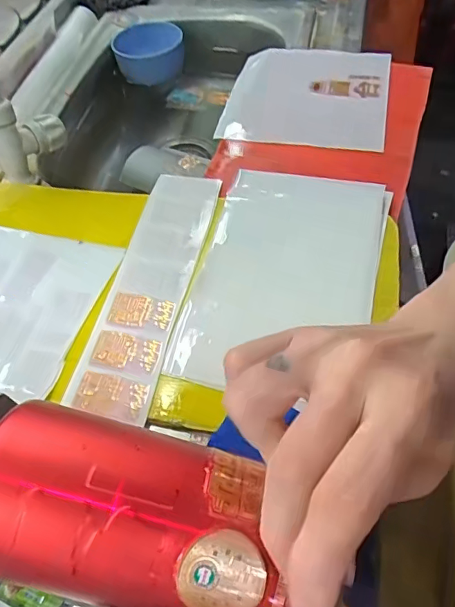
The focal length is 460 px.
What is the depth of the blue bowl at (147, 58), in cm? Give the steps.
Edges: (111, 48), (184, 48)
Physical size ~ 12.0 cm
Size in pixels = 184 - 111 = 73 px
Depth = focal length * physical size / size in pixels = 460 * 12.0 / 73 = 75.6 cm
